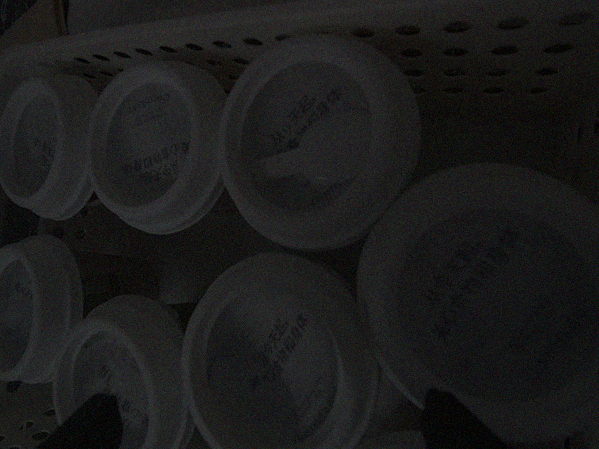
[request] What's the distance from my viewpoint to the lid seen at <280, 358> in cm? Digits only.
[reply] 12.6
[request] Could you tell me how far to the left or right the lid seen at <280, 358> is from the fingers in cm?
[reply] right 0.2
